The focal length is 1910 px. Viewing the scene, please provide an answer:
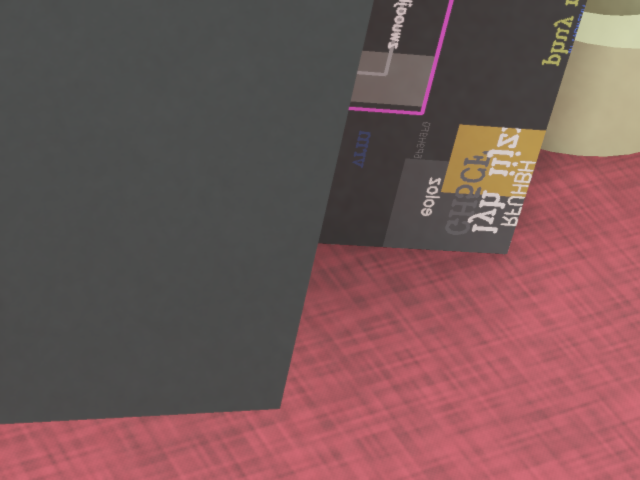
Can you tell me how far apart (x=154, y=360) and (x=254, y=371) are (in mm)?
25

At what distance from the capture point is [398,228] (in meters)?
0.626

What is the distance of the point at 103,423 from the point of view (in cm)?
55.0

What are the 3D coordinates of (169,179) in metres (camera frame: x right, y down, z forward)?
(-0.031, -0.013, 0.399)

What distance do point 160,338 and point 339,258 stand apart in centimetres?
19.9

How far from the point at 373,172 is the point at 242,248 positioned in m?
0.196

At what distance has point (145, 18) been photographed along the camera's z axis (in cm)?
37.0

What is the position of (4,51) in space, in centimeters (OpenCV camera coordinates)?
(-6.1, -3.6, 36.7)

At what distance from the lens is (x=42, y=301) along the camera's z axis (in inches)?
16.27

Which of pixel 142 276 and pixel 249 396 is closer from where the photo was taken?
pixel 142 276

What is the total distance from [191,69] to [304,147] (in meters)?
0.034

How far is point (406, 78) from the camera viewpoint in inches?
23.04

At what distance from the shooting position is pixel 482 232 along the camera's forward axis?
2.071 ft

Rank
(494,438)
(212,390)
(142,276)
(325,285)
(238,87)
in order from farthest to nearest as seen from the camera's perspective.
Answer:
(325,285) → (494,438) → (212,390) → (142,276) → (238,87)

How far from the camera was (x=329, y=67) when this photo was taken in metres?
0.389

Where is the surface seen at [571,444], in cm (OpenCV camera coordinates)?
(7.6, 6.2, 57.7)

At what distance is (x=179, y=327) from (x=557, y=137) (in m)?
0.287

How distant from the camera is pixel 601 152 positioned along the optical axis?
69.0cm

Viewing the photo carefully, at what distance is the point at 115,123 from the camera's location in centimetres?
38.5

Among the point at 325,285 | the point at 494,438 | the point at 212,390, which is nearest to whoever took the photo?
the point at 212,390

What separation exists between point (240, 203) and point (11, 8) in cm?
7.2

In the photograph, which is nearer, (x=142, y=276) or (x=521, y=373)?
(x=142, y=276)

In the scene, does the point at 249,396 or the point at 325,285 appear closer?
the point at 249,396
